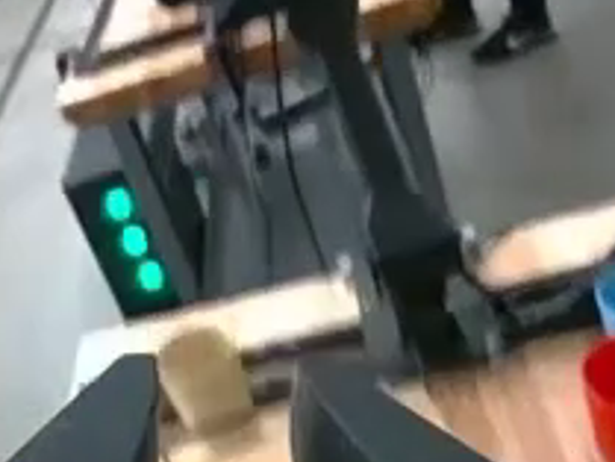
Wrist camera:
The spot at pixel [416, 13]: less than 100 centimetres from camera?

No

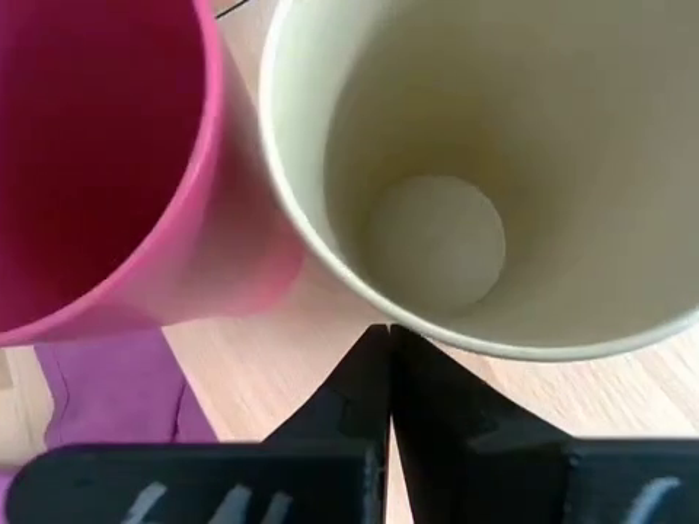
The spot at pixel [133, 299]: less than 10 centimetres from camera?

Yes

